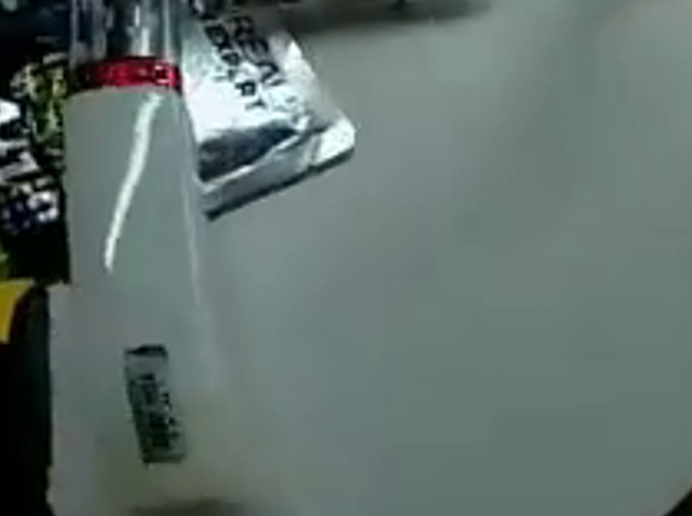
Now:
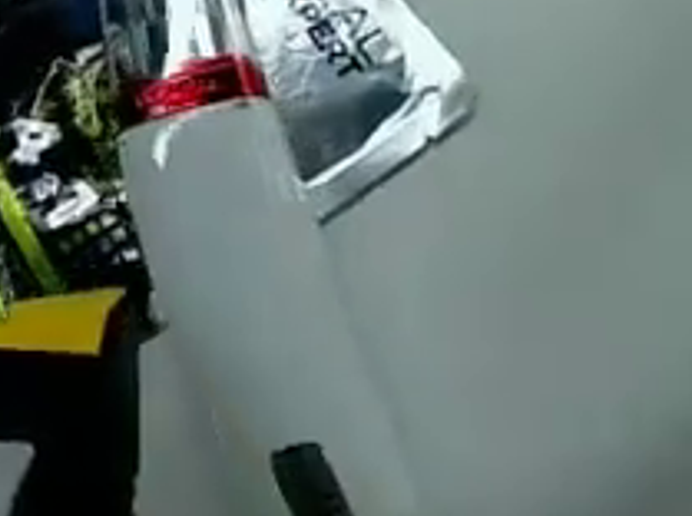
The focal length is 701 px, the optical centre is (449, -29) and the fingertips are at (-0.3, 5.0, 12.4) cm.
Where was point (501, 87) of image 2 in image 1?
[382, 140]
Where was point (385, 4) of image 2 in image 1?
[294, 64]
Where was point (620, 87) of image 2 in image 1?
[483, 154]
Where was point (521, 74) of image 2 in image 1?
[402, 133]
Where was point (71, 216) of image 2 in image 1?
[13, 175]
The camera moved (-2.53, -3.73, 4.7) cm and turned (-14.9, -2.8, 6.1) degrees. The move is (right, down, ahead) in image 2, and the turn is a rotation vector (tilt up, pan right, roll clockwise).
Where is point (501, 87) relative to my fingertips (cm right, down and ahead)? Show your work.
In image 1: (382, 140)
Lens distortion: small
Without the rotation = (382, 140) rotated by (14.9, 2.8, -6.1) degrees = (426, -41)
Shift in y = -41 − 87 = -128 px
Pixels from centre = -41 − (-29) = -12 px
Depth = (focal length × move down − pixels from centre × move ahead) ÷ shift = (701 × (-3.73) − (-12) × 4.7) ÷ (-128) = (-2614.73 − (-56.4)) ÷ (-128) = -2558.33 ÷ (-128) = 20.0 cm
Right of the camera = (x − centre x) × depth ÷ focal length = (501 − 449) × 20.0 ÷ 701 = 1.5 cm
Down from the camera = (y − centre y) × depth ÷ focal length = (87 − (-29)) × 20.0 ÷ 701 = 3.3 cm
Offset = (right, down, depth) − fingertips = (1.5, 3.3, 20.0) − (-0.3, 5.0, 12.4) = (1.8, -1.7, 7.6) cm
Between the fingers? no
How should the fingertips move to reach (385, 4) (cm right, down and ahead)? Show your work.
In image 1: (294, 64)
Lens distortion: small
Without the rotation = (294, 64) rotated by (14.9, 2.8, -6.1) degrees = (331, -105)
Shift in y = -105 − 4 = -109 px
Pixels from centre = -105 − (-29) = -76 px
Depth = (focal length × move down − pixels from centre × move ahead) ÷ shift = (701 × (-3.73) − (-76) × 4.7) ÷ (-109) = (-2614.73 − (-357.2)) ÷ (-109) = -2257.53 ÷ (-109) = 20.7 cm
Right of the camera = (x − centre x) × depth ÷ focal length = (385 − 449) × 20.7 ÷ 701 = -1.9 cm
Down from the camera = (y − centre y) × depth ÷ focal length = (4 − (-29)) × 20.7 ÷ 701 = 1.0 cm
Offset = (right, down, depth) − fingertips = (-1.9, 1.0, 20.7) − (-0.3, 5.0, 12.4) = (-1.6, -4.0, 8.3) cm
Between the fingers? no
